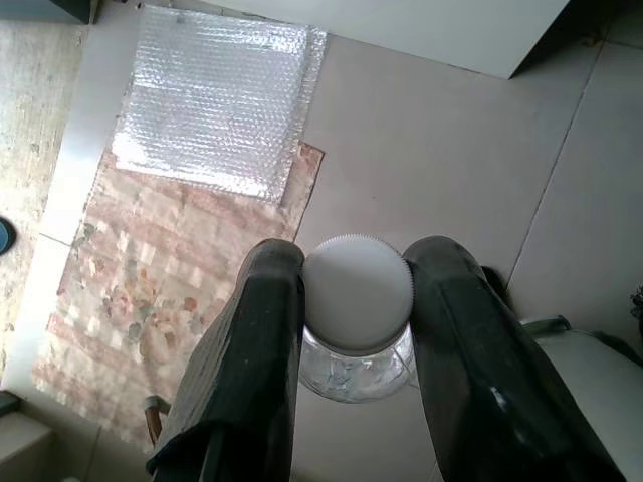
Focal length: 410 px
- How far off is the spot at pixel (322, 251) from whoever took this picture?
- 0.093 m.
- depth from camera for the spot at pixel (117, 119)
- 0.725 m.
- Work out how far the spot at pixel (442, 190) is from the camera's viewpoint.
- 0.633 m.
- I'd like the distance from the camera to the spot at pixel (492, 31).
- 0.496 m.
- Between the spot at pixel (117, 119) and the spot at pixel (390, 117), how far is it?
- 0.484 m.
- Roughly how far is the spot at pixel (492, 31) from the spot at pixel (528, 225) in the actual scene?
- 0.281 m.
- Please tell me the depth of the spot at pixel (528, 225) as seen from the camera.
- 0.614 m.
